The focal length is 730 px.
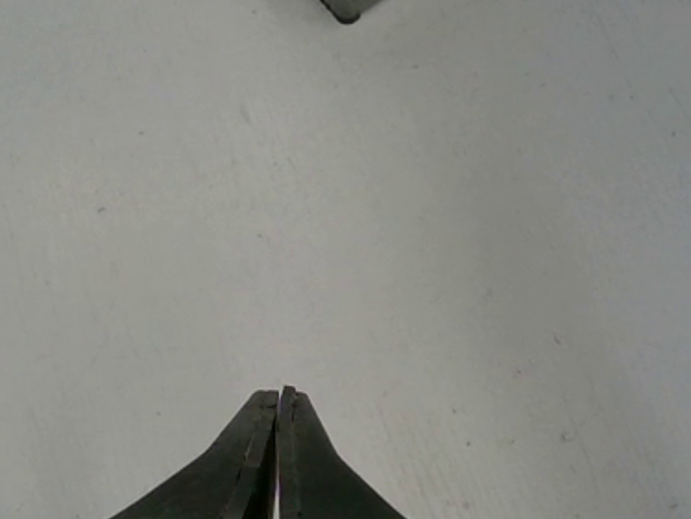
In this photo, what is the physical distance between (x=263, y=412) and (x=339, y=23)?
26.7 centimetres

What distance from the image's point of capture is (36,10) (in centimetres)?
35.9

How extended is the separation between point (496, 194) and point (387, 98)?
0.07 m

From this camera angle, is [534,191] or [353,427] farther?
[534,191]

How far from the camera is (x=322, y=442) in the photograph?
0.11m

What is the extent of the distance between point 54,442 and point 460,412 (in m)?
0.16

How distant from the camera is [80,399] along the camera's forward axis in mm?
287

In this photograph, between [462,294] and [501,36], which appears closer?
[462,294]

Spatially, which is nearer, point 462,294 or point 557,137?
point 462,294

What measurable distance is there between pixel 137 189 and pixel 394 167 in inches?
4.52

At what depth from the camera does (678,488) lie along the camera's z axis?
0.915 ft

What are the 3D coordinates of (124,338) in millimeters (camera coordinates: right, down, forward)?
(-93, 33, 297)

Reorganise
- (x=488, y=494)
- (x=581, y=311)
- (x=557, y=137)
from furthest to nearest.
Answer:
(x=557, y=137)
(x=581, y=311)
(x=488, y=494)

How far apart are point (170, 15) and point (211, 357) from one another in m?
0.17

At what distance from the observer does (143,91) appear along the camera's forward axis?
0.34 m

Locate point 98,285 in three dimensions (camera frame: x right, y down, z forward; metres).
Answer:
(-0.106, 0.011, 0.306)

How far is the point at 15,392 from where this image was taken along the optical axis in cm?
28.7

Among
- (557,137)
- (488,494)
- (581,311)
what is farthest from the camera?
(557,137)

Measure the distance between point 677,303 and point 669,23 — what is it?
0.14 metres

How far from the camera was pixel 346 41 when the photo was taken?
354 mm

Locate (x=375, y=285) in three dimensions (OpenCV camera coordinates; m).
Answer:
(0.013, 0.011, 0.308)

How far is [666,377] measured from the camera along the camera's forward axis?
295 millimetres

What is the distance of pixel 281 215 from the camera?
0.32 meters
